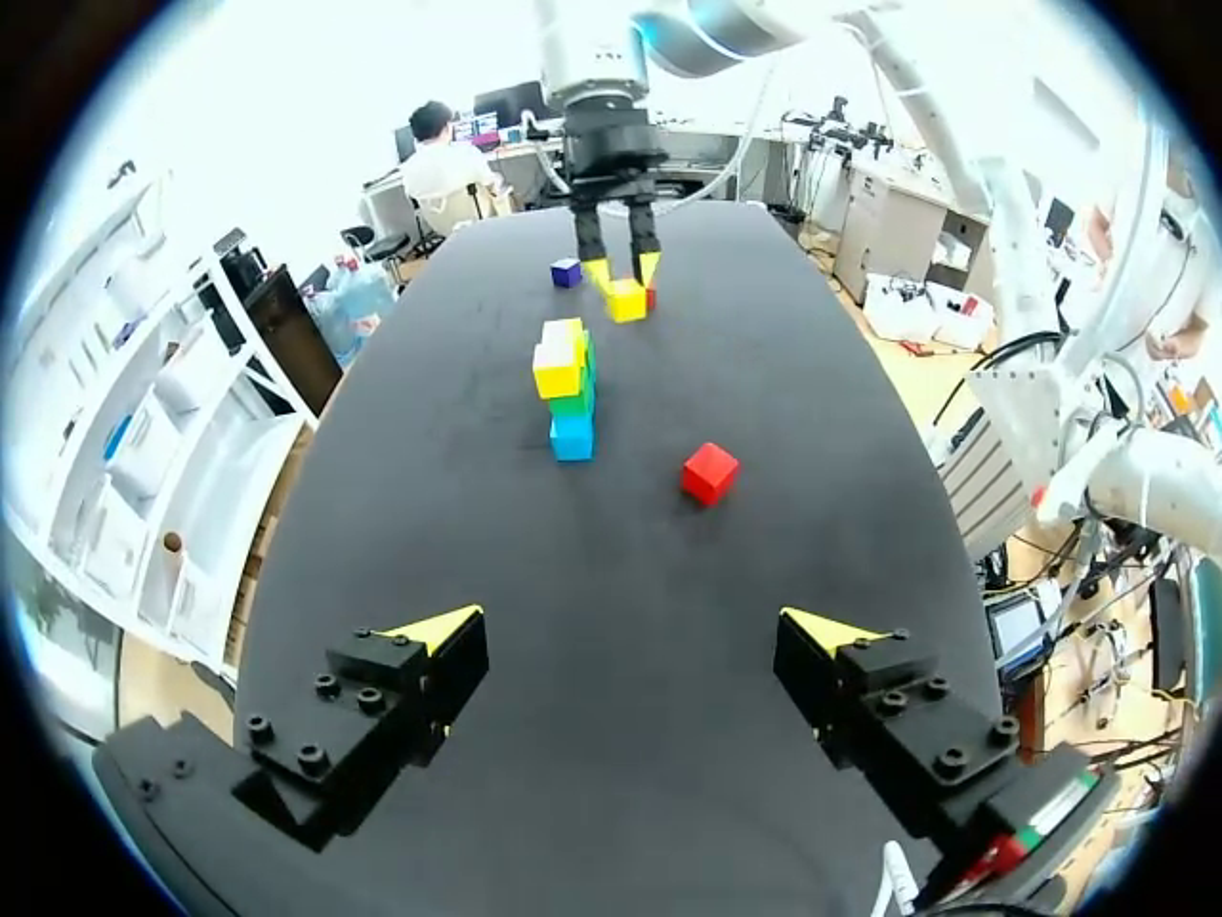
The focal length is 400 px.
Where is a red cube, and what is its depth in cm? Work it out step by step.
Location: (711, 469)
Opposite edges: (692, 494), (726, 450)
Apparent size = √((726 - 692)² + (494 - 450)²) = 56 px
Physical size ≈ 4.2 cm
Depth = focal length × physical size / apparent size = 400 × 4.2 / 56 = 30.0 cm
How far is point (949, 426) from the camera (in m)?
1.33
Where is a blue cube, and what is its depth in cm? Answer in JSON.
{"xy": [566, 272], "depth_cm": 49.1}
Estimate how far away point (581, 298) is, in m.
0.49
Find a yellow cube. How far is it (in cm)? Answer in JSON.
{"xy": [558, 373], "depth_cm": 28.1}
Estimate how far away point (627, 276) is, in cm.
52.3
